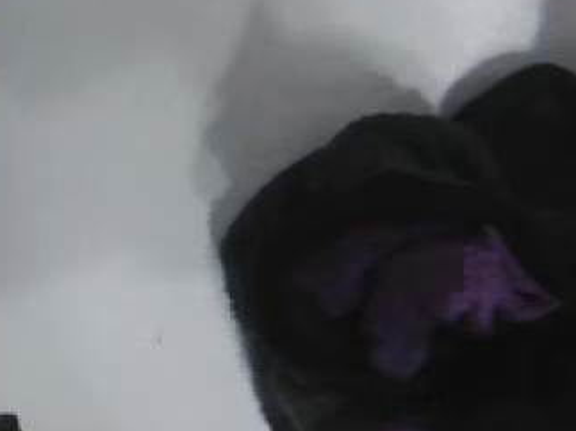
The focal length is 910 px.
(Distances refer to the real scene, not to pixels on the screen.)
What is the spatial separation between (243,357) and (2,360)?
0.051 meters

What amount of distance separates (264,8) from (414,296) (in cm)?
6.4

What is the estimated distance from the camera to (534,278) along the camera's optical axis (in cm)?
14.2

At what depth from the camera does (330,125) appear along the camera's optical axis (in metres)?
0.180

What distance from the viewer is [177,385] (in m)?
0.195

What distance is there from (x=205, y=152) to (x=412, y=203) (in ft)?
0.165

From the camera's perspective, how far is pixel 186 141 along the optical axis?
180 mm

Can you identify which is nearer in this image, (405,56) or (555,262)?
(555,262)

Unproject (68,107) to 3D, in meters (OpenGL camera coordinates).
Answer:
(-0.042, 0.021, -0.175)

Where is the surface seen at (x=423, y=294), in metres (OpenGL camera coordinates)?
(0.021, -0.012, -0.143)

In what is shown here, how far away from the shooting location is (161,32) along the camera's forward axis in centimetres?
17.3

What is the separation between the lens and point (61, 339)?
189 millimetres

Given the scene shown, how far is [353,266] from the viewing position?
151 mm

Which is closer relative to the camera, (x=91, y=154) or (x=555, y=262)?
(x=555, y=262)

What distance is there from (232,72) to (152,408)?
0.075 m

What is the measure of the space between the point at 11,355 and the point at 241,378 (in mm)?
49

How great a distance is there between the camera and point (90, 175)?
18.0cm

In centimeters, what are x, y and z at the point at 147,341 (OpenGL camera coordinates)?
(-3.0, -2.7, -19.1)

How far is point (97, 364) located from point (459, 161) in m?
0.088

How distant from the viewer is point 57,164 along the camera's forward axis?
17.8 cm

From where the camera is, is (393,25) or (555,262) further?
(393,25)
